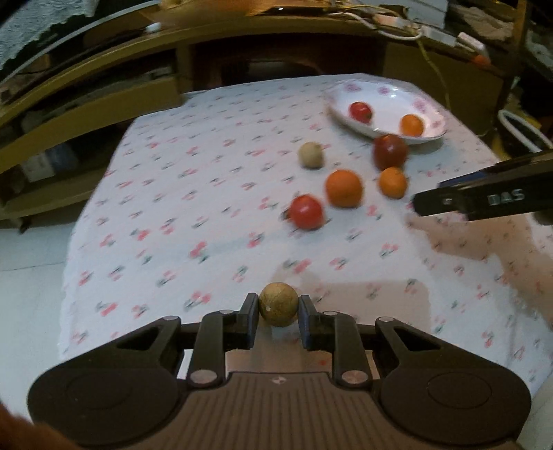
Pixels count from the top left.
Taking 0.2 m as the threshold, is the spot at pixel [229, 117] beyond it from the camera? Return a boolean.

true

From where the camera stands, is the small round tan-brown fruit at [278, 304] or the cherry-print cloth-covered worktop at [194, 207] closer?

the small round tan-brown fruit

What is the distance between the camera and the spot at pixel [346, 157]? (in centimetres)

27.1 cm

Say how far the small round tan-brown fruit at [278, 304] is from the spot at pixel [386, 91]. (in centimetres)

38.2 cm

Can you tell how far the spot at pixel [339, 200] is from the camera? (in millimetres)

214 mm

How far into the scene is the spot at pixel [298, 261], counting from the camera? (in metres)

0.194 m

